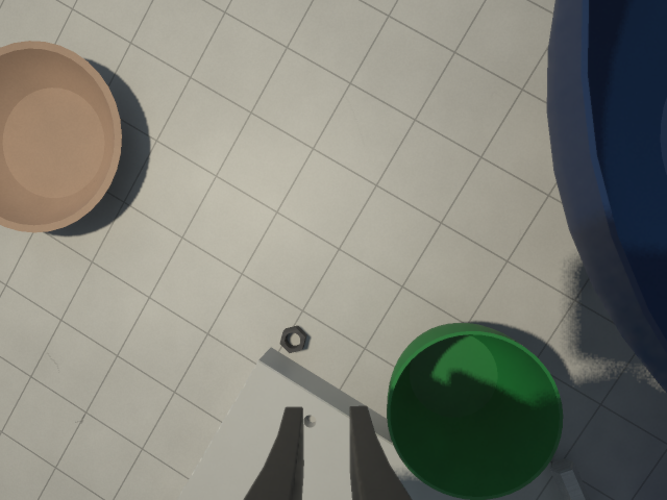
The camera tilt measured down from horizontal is 83 degrees.
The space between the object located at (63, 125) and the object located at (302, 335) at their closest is 8.9 cm.
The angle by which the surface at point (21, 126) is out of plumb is 90 degrees.
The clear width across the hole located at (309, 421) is 0.5 cm.
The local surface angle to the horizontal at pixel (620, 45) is 41 degrees.
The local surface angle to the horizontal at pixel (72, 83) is 37 degrees.
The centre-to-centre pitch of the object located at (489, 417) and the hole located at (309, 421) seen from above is 5.7 cm.
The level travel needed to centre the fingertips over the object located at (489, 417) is 4.2 cm.
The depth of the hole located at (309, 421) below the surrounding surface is 0.5 cm.
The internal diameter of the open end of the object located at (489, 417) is 5.1 cm.
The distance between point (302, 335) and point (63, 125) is 13.5 cm.
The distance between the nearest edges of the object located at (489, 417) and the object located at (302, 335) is 3.9 cm.
